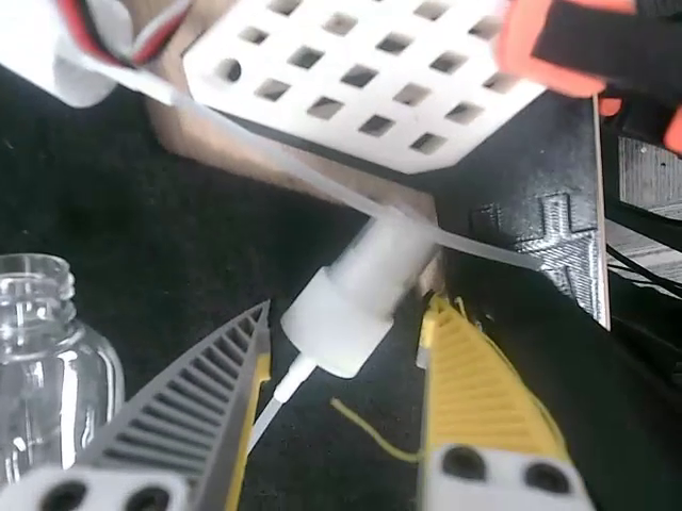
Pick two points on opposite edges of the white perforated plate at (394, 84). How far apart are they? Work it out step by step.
True span ≈ 7.4 cm
Edges: (190, 86), (540, 86)
Span in pixels = 540 - 190 = 350 px
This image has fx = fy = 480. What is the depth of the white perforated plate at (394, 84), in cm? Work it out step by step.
Distance = focal length * true span / span in pixels = 480 * 7.4 / 350 = 10.1 cm
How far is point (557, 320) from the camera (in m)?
0.12
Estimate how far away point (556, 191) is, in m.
0.12
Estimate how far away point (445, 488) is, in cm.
7.2
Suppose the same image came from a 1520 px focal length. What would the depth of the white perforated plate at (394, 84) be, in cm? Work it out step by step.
Distance = focal length * true span / span in pixels = 1520 * 7.4 / 350 = 32.1 cm
